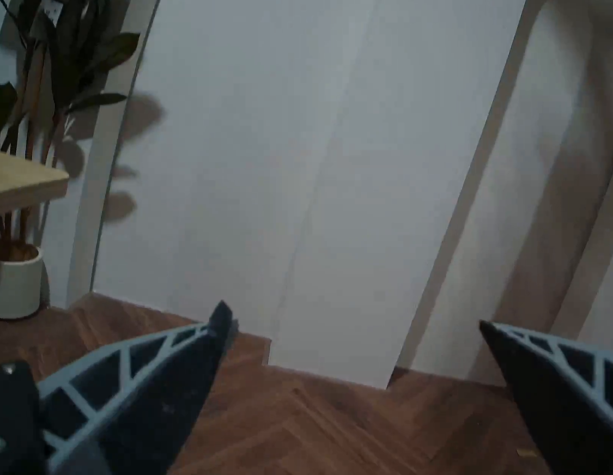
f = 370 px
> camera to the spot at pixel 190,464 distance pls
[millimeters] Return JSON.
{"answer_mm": 921}
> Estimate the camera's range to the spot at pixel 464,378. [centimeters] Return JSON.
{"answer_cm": 169.3}
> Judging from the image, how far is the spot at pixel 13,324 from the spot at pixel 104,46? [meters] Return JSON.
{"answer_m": 0.958}
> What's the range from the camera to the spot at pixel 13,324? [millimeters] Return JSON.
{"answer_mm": 1193}
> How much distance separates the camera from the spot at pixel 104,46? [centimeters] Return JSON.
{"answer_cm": 112.9}
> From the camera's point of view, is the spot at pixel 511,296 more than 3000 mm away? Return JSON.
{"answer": false}
